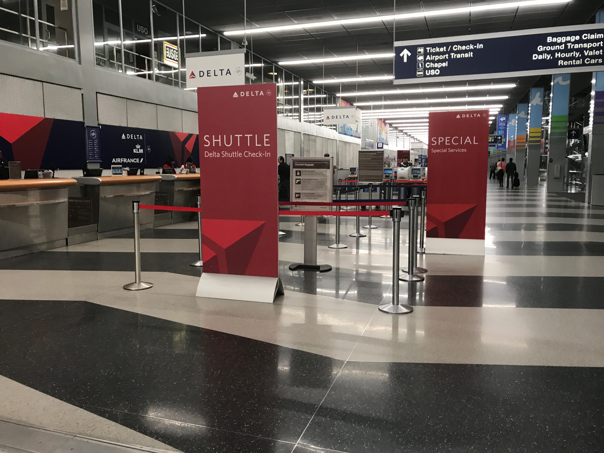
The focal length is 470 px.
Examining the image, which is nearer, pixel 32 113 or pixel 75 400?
pixel 75 400

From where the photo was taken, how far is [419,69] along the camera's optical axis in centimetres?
930

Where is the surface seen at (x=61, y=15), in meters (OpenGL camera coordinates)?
(-5.82, 5.11, -11.30)

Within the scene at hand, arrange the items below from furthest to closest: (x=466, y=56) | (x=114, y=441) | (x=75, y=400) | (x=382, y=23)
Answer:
(x=382, y=23), (x=466, y=56), (x=75, y=400), (x=114, y=441)

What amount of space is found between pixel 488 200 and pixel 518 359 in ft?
54.1

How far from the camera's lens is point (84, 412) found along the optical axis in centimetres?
254

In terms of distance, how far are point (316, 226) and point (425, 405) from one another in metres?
3.77

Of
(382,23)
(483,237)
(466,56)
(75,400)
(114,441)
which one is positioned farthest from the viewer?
(382,23)

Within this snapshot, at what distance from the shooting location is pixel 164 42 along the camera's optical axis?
15.4m

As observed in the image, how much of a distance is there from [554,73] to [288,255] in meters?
5.50

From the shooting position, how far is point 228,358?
3.28m

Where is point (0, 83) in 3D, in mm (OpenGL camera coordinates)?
(-6196, 2940, -9570)

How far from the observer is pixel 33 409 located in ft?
8.48

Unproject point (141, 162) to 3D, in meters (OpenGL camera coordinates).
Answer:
(-4.88, 1.94, -14.16)

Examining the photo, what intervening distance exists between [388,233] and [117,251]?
203 inches

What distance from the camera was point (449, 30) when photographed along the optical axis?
15.8 m

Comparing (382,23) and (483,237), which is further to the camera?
(382,23)

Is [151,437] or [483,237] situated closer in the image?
[151,437]

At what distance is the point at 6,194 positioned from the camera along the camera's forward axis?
6750 millimetres

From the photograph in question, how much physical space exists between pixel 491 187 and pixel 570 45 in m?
22.3

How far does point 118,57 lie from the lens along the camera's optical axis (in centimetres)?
1361

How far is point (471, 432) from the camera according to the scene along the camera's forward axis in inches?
90.8

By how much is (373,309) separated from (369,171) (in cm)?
912
